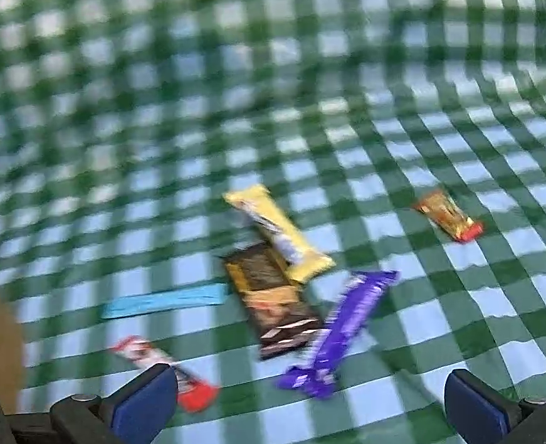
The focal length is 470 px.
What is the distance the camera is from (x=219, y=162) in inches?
22.16

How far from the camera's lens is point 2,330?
1.186ft

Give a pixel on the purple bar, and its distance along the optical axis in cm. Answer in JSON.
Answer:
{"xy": [341, 325], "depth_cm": 32.2}

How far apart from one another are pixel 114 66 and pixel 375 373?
48.0 cm

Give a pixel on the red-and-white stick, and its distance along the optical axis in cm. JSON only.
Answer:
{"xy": [195, 392], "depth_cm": 32.0}

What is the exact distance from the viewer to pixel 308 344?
0.337 m

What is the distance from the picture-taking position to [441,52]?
1.918ft

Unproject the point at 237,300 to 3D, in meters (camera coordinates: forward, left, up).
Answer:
(0.390, 0.030, -0.065)

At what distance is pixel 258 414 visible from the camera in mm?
302

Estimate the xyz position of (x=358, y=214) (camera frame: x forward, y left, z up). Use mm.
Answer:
(441, -80, 7)

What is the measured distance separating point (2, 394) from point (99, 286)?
0.146m

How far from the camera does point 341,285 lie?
382 mm

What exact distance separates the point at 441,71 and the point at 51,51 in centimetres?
52.3

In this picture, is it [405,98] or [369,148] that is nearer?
[369,148]

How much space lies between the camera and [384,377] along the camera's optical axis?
0.303m

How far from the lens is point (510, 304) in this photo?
1.066 feet

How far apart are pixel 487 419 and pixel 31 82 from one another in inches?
25.19

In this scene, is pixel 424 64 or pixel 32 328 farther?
pixel 424 64
